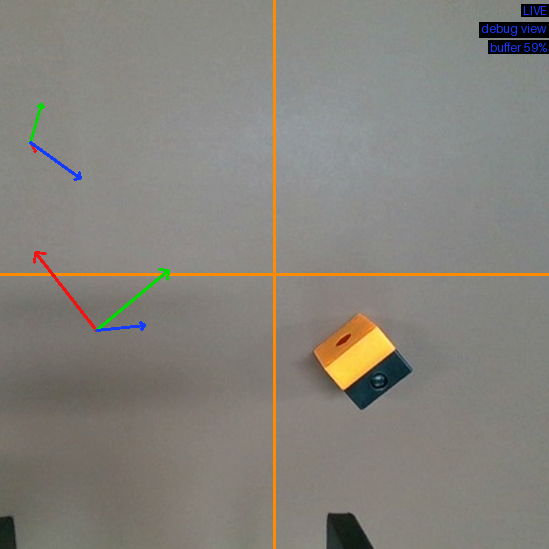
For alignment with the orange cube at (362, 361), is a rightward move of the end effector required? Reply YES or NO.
YES.
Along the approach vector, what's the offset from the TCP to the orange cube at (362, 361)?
Approx. 0.396 meters.
